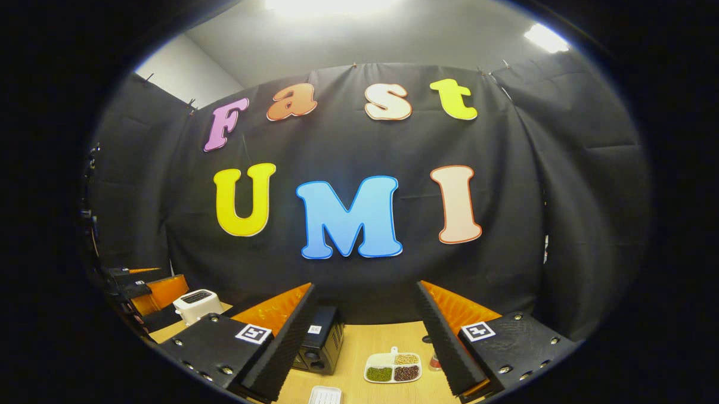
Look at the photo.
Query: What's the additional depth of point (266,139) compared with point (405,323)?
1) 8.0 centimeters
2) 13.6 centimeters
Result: 2
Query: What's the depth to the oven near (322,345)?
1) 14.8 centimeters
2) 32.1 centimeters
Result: 2
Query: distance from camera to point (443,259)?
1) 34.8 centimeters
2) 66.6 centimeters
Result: 2
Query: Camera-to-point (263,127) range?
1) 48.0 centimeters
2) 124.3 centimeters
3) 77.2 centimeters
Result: 3
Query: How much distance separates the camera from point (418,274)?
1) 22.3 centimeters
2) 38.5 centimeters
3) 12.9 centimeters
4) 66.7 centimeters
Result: 4
